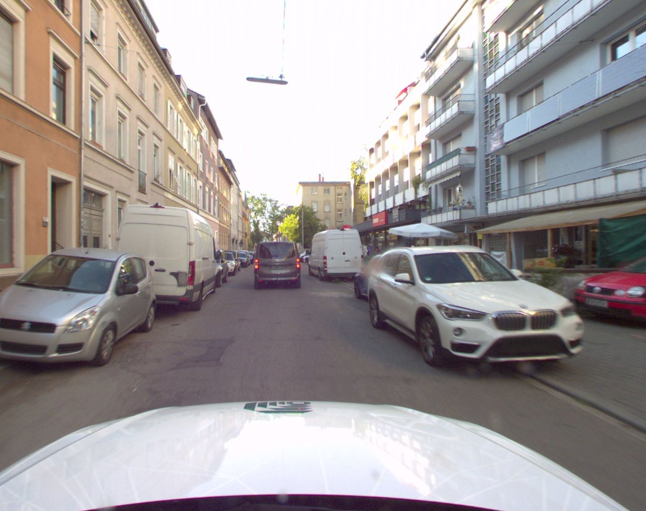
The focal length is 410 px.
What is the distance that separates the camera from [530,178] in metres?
18.5

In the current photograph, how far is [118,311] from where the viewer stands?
19.1 feet

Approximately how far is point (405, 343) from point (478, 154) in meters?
17.7

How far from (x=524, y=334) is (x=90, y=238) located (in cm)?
1330

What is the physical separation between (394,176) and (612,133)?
43200 mm

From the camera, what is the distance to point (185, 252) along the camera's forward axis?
30.2 feet

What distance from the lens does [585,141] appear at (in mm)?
15047

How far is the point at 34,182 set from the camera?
31.4ft

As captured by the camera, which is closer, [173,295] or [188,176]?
[173,295]

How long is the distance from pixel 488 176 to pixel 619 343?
16.3 metres

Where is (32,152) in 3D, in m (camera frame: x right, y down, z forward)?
(-7.45, -2.59, 9.50)

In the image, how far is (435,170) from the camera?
25306 mm

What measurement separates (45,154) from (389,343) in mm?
9958

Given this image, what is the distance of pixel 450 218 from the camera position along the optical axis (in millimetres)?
23331

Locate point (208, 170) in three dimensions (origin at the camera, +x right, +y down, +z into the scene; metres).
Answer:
(-11.06, -7.94, 37.41)

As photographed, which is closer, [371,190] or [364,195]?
[371,190]

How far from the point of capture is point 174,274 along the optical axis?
9.09 meters

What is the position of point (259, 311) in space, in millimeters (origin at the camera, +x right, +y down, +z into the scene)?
(-1677, 1394, 10190)

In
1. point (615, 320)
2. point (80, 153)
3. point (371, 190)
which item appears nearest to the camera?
point (615, 320)

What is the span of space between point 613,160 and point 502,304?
11.9 meters

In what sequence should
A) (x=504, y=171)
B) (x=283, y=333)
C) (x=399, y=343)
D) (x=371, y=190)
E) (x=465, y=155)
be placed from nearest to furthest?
(x=399, y=343)
(x=283, y=333)
(x=504, y=171)
(x=465, y=155)
(x=371, y=190)

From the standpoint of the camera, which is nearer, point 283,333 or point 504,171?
point 283,333

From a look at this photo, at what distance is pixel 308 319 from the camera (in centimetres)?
915
